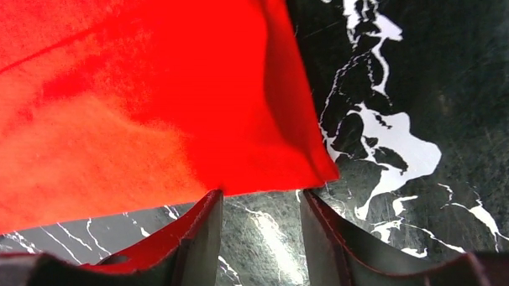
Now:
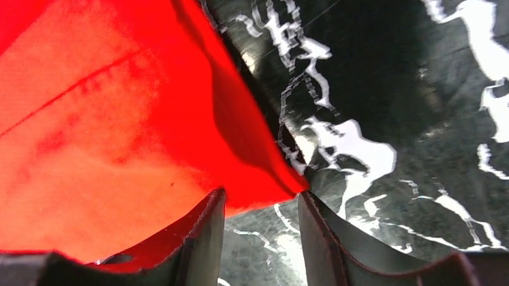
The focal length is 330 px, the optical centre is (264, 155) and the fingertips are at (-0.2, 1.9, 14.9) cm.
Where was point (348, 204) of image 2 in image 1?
[375, 200]
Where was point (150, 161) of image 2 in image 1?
[173, 123]
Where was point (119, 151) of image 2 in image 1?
[140, 107]
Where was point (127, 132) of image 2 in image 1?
[154, 88]
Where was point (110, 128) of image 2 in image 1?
[135, 80]
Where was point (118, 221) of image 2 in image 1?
[122, 181]
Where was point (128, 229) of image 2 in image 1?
[132, 191]
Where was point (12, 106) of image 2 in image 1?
[22, 37]
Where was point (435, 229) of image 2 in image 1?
[459, 238]
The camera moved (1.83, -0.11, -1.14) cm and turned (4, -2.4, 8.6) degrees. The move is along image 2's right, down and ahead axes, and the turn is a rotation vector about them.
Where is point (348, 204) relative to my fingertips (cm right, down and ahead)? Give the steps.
Match in image 1: (375, 200)
Lens distortion: small
Corrected for the turn = (375, 200) rotated by (-4, 2.4, -8.6) degrees = (399, 206)
Disparity in x = 399 − 348 = 51 px
Pixels from centre = 399 − 264 = 135 px
Depth = (focal length × move right − pixels from centre × move ahead) ÷ disparity = (330 × 1.83 − 135 × (-1.14)) ÷ 51 = (603.9 − (-153.9)) ÷ 51 = 757.8 ÷ 51 = 14.9 cm
Right of the camera = (x − centre x) × depth ÷ focal length = (348 − 264) × 14.9 ÷ 330 = 3.8 cm
Down from the camera = (y − centre y) × depth ÷ focal length = (204 − 155) × 14.9 ÷ 330 = 2.2 cm
From the fingertips = (right, down, depth) − fingertips = (3.8, 2.2, 14.9) − (-0.2, 1.9, 14.9) = (4.0, 0.3, 0.0) cm
Would the fingertips close on that exact spot? maybe
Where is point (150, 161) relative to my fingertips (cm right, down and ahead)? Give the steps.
Match in image 1: (173, 123)
Lens distortion: small
Corrected for the turn = (173, 123) rotated by (-4, 2.4, -8.6) degrees = (186, 159)
Disparity in x = 186 − 150 = 36 px
Pixels from centre = 186 − 264 = -78 px
Depth = (focal length × move right − pixels from centre × move ahead) ÷ disparity = (330 × 1.83 − (-78) × (-1.14)) ÷ 36 = (603.9 − 88.92) ÷ 36 = 514.98 ÷ 36 = 14.3 cm
Right of the camera = (x − centre x) × depth ÷ focal length = (150 − 264) × 14.3 ÷ 330 = -4.9 cm
Down from the camera = (y − centre y) × depth ÷ focal length = (161 − 155) × 14.3 ÷ 330 = 0.3 cm
From the fingertips = (right, down, depth) − fingertips = (-4.9, 0.3, 14.3) − (-0.2, 1.9, 14.9) = (-4.7, -1.6, -0.6) cm
Would the fingertips close on that exact spot? maybe
